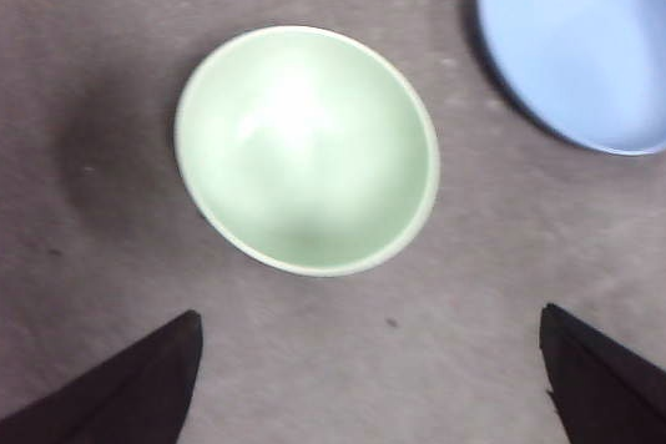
The left-right offset of the bowl @ (304, 149) with respect to the end effector is 4.3 cm left.
The range from the camera to the bowl @ (304, 149) is 34.9 cm.
The lateral offset of the plate @ (589, 36) from the gripper fingertips is 17.3 cm right.
The forward offset of the plate @ (589, 36) from the gripper's fingertips along the approach axis is 36.8 cm.
